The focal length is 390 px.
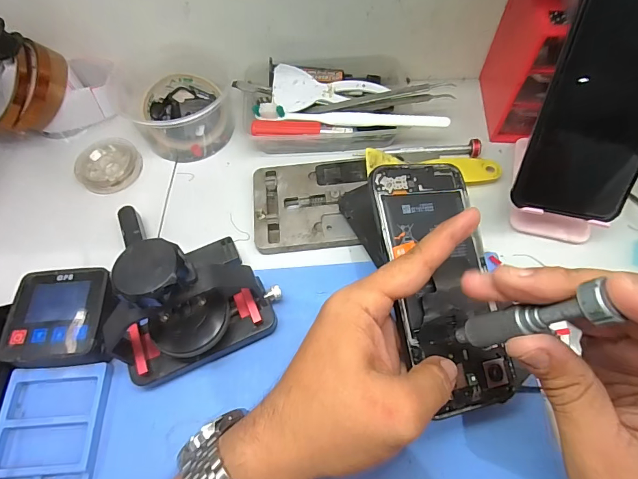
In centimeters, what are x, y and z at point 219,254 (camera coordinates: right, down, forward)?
(-8.2, 1.3, 31.9)

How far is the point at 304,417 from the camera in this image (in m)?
0.18

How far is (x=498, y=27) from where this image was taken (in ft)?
1.28

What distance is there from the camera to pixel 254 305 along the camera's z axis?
287 millimetres

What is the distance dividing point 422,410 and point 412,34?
1.207 ft

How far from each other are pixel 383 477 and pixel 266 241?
19.6cm

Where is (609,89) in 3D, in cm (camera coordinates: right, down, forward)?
(19.6, -10.1, 26.1)

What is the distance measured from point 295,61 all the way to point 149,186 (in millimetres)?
203

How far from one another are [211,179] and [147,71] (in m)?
0.14

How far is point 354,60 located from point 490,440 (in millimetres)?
371

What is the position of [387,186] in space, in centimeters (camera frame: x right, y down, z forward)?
(4.6, -3.5, 25.6)

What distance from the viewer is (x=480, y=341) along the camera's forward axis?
0.20m

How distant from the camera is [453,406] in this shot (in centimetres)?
23.1

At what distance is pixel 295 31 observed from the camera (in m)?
0.40

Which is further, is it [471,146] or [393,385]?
[471,146]

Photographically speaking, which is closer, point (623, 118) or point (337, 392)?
point (337, 392)

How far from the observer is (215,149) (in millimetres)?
402

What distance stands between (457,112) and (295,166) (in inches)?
7.46

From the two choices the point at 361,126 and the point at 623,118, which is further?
the point at 361,126

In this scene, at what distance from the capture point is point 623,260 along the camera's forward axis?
32.9 centimetres

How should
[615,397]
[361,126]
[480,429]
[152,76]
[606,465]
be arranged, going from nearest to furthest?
[606,465] < [615,397] < [480,429] < [361,126] < [152,76]

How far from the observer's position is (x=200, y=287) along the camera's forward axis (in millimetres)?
241

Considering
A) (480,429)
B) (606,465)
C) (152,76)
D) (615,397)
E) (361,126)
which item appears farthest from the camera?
(152,76)
